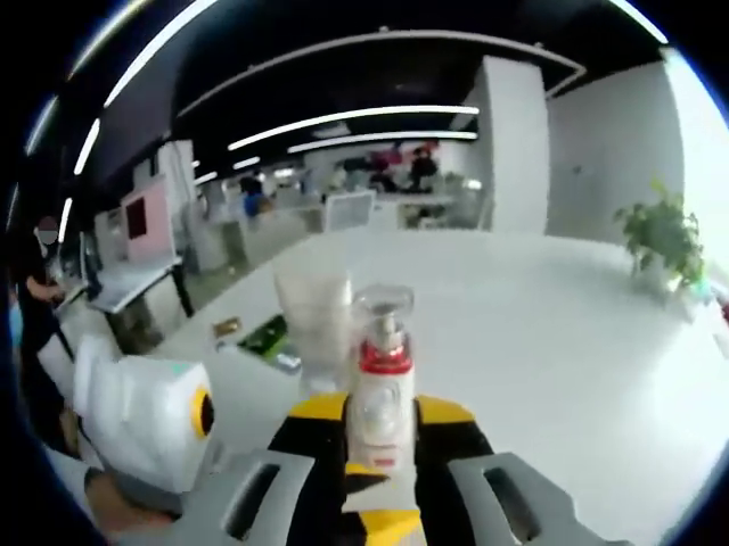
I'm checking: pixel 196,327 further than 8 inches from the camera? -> Yes
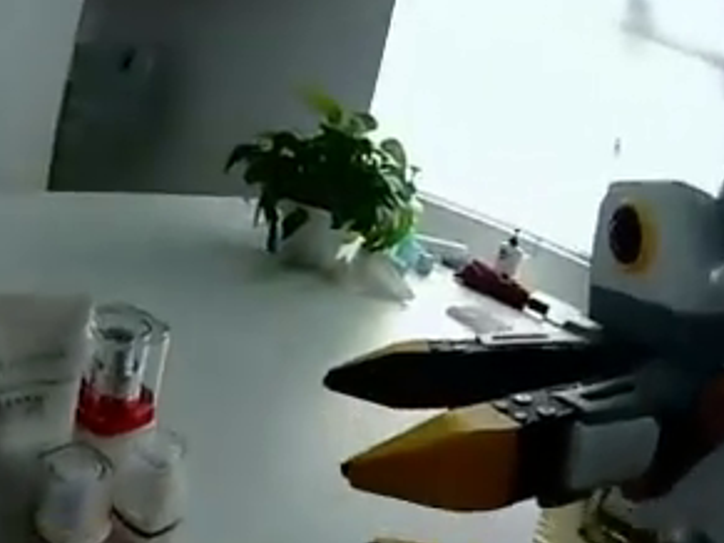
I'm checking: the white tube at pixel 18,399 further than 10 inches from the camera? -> No
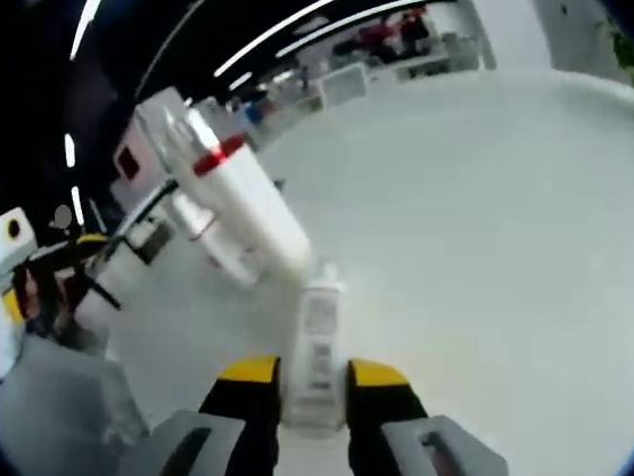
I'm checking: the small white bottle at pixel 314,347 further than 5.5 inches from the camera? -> No
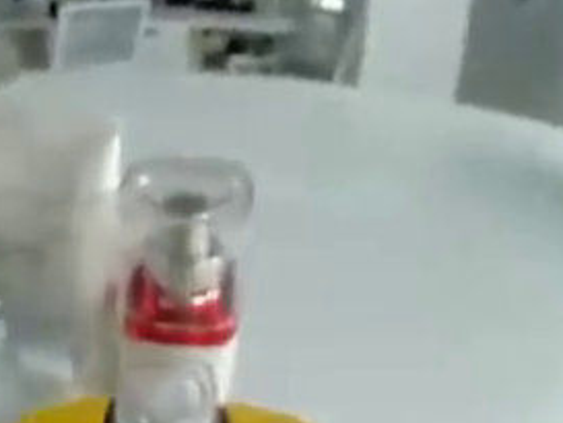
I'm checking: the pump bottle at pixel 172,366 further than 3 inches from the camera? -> Yes
